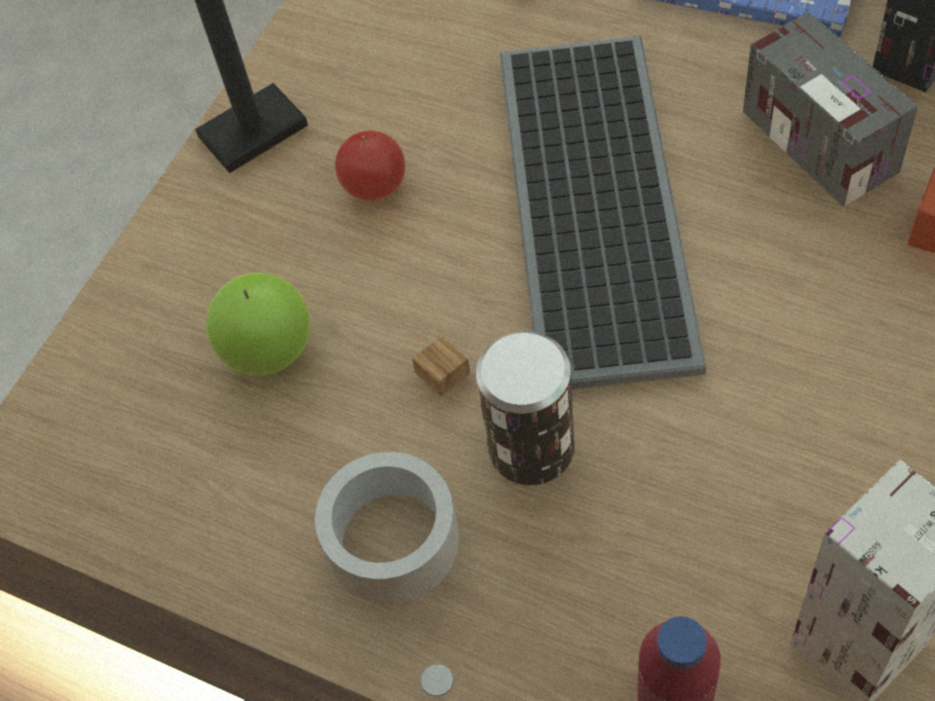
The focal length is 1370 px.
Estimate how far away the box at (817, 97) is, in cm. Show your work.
True span ≈ 16.2 cm
Edge pixels: (757, 40), (897, 173)
Span in the image = sqrt((897 - 757)^2 + (173 - 40)^2) = 193 px
Distance = focal length * true span / span in the image = 1370 * 16.2 / 193 = 115.0 cm
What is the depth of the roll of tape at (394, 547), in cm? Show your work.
True span ≈ 10.9 cm
Edge pixels: (364, 457), (411, 599)
Span in the image = sqrt((411 - 364)^2 + (599 - 457)^2) = 150 px
Distance = focal length * true span / span in the image = 1370 * 10.9 / 150 = 99.6 cm
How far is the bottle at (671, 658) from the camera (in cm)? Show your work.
True span ≈ 5.1 cm
Edge pixels: (639, 658), (720, 658)
Span in the image = 720 - 639 = 81 px
Distance = focal length * true span / span in the image = 1370 * 5.1 / 81 = 86.3 cm
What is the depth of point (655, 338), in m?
1.08
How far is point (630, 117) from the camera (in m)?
1.20
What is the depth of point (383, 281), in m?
1.15
